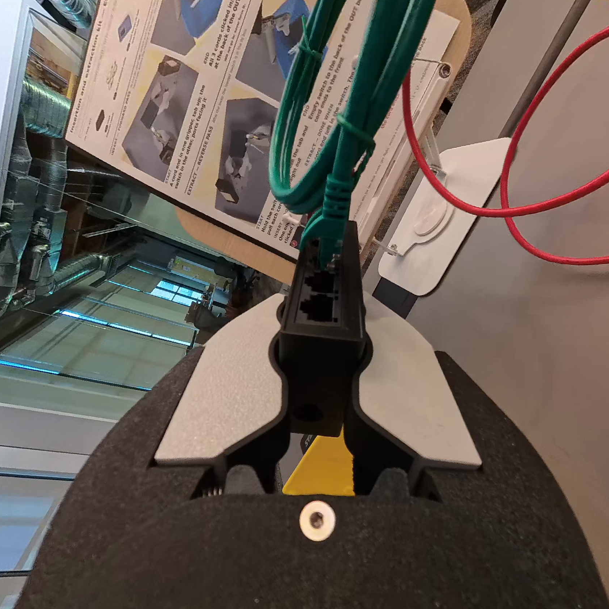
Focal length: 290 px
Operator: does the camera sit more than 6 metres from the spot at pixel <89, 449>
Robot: No
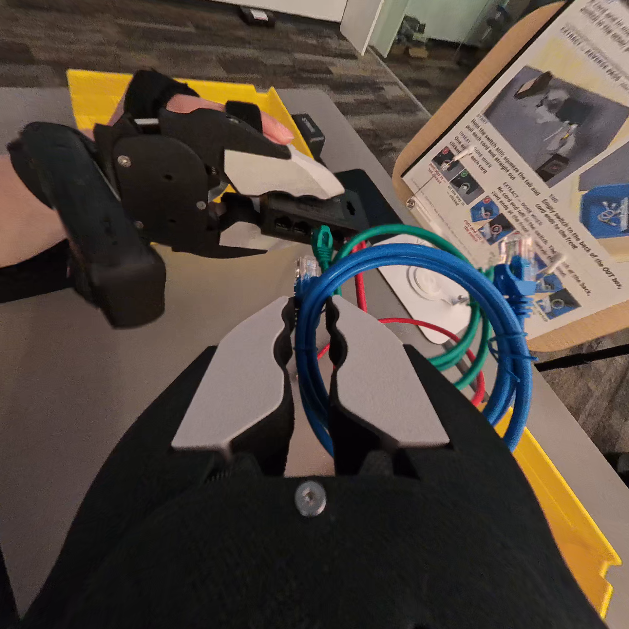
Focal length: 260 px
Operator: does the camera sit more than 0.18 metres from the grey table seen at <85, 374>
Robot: Yes
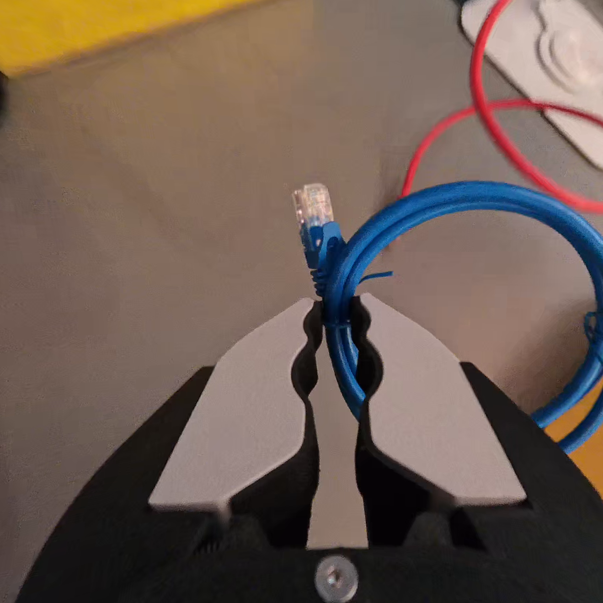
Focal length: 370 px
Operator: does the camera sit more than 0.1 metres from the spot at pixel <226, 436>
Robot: No
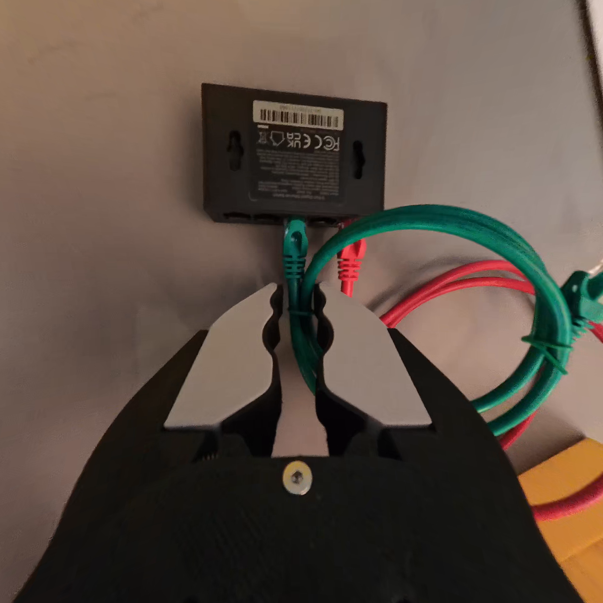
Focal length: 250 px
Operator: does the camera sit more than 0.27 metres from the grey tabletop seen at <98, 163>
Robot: No
